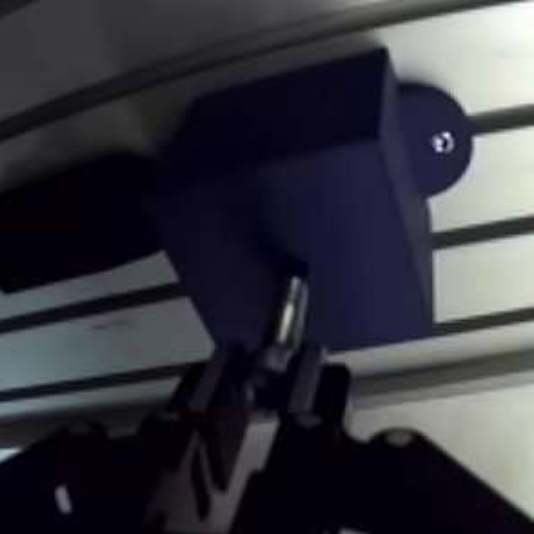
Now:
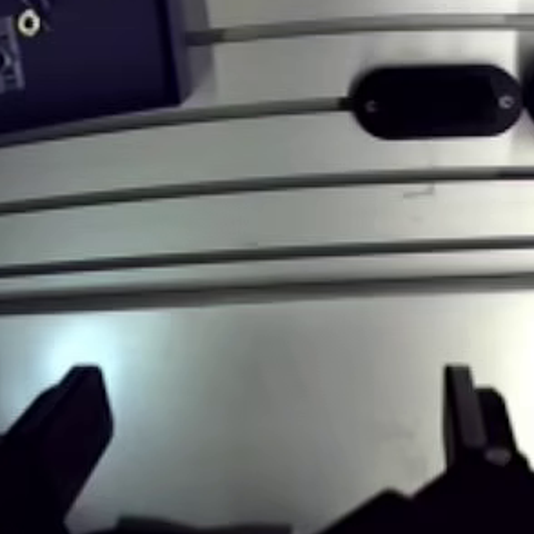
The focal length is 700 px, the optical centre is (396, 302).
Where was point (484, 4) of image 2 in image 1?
[72, 76]
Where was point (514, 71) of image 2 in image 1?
[150, 151]
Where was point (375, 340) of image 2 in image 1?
hidden
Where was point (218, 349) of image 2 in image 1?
hidden
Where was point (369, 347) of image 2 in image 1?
hidden
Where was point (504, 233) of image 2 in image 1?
hidden
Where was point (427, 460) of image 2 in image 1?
out of view
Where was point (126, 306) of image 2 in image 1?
out of view
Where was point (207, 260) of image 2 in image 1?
out of view
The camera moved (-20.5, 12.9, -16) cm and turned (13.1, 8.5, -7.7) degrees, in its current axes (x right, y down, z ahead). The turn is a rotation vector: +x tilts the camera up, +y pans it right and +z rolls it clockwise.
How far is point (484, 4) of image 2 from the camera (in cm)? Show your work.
In image 1: (72, 76)
Lens distortion: too large to triangulate
Depth ≈ 39.5 cm
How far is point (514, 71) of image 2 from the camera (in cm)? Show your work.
In image 1: (150, 151)
Lens distortion: too large to triangulate
Depth ≈ 41.7 cm
